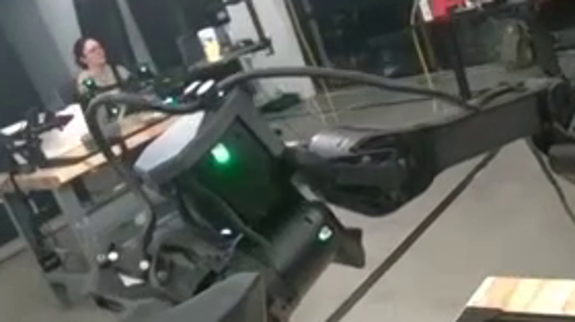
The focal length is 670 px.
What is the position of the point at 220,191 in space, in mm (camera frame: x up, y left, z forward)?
(-19, 38, 417)

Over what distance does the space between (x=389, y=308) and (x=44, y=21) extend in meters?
2.827

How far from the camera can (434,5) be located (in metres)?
4.839

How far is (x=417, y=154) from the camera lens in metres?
0.458

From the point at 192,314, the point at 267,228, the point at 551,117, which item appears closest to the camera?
the point at 192,314

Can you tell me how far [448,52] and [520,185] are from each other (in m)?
1.871

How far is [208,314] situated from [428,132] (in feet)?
1.301

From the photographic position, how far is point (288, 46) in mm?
5696

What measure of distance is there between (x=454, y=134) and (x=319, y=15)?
17.316ft

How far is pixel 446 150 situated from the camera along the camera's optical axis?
18.75 inches

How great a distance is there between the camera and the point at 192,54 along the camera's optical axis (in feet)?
15.133

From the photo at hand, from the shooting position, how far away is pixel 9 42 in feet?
13.945

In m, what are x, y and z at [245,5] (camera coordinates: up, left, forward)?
(1.175, 0.292, 5.203)

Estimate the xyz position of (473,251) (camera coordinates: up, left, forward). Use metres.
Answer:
(-0.433, -0.891, 3.082)

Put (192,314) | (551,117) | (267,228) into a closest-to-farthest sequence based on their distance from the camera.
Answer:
1. (192,314)
2. (267,228)
3. (551,117)

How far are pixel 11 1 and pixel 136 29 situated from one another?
70.2 centimetres

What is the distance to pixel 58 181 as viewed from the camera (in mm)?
3510

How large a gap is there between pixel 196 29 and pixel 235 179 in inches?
174.12

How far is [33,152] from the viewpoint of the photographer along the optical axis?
380.0 centimetres

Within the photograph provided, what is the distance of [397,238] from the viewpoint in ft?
11.535

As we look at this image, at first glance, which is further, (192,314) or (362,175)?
(362,175)
